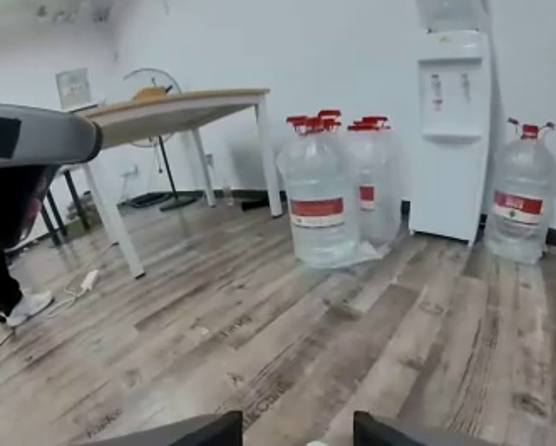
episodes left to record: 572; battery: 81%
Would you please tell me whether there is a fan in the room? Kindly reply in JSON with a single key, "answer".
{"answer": "yes"}
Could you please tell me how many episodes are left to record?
There are 572 episodes left to record.
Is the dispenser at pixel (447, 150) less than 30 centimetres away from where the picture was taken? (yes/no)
No
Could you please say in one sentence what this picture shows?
This picture shows an indoor space with a table, a white water dispenser and several big clear bottles standing on a wood-patterned floor.
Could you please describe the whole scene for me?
The photo shows a room with white walls and a wood-look floor, where a table with a light wooden top stands towards the left. Large clear plastic bottles with red caps and labels sit on the floor near a white water dispenser. A white shoe and part of a dark object are visible at the left edge, and parts of a gripper show at the bottom.
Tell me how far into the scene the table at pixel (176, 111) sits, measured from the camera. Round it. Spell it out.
One hundred seventeen centimetres
